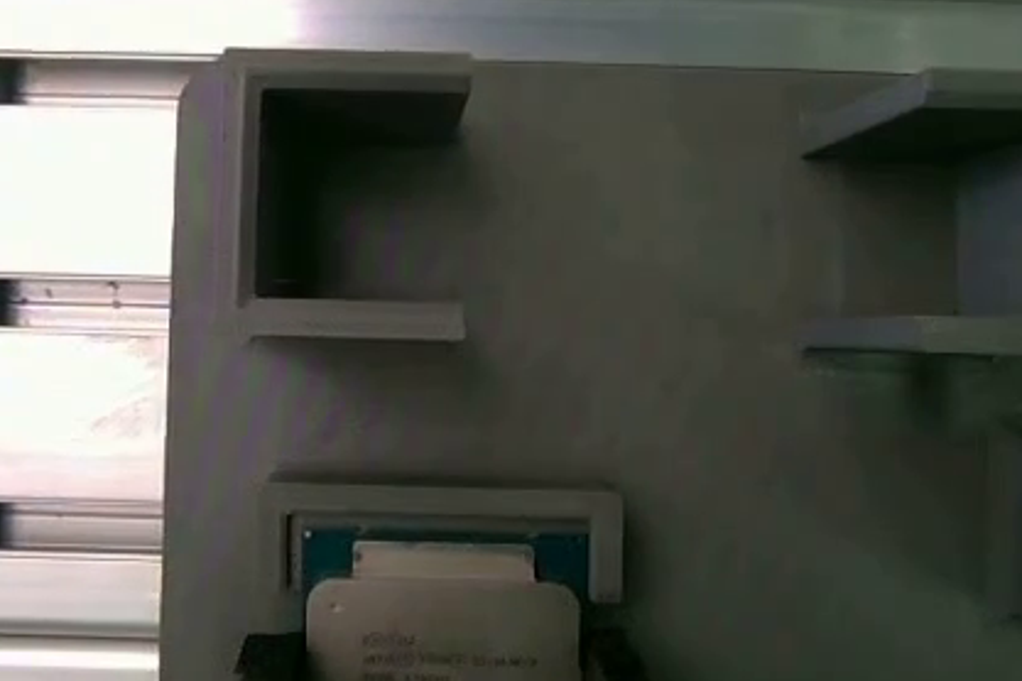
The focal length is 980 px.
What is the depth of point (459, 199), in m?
0.168
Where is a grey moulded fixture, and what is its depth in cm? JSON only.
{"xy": [998, 199], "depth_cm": 15.5}
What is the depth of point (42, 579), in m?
0.174
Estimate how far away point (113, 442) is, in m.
0.173
